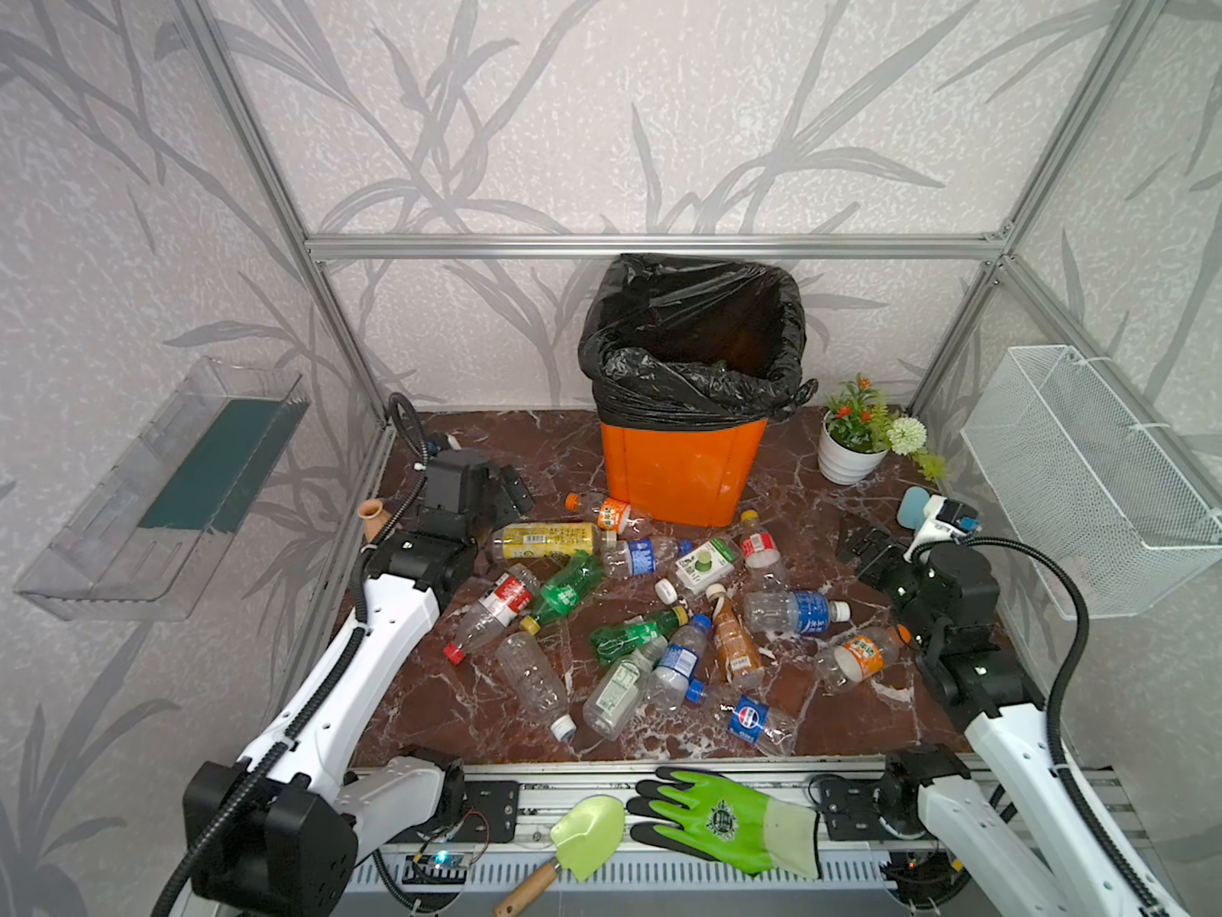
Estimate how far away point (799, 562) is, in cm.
99.5
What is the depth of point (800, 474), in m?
1.127
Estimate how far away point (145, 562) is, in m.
0.625
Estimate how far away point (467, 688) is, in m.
0.856
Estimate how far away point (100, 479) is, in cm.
61.2
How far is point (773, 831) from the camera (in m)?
0.730
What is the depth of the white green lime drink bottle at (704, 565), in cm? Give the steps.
Edge pixels: (677, 583), (731, 547)
Real size ≈ 11.5 cm
Size in pixels = √((731 - 677)² + (583 - 547)²) = 65 px
Focal length ≈ 560 px
Distance from the camera = focal length × real size / size in pixels = 560 × 11.5 / 65 = 99.1 cm
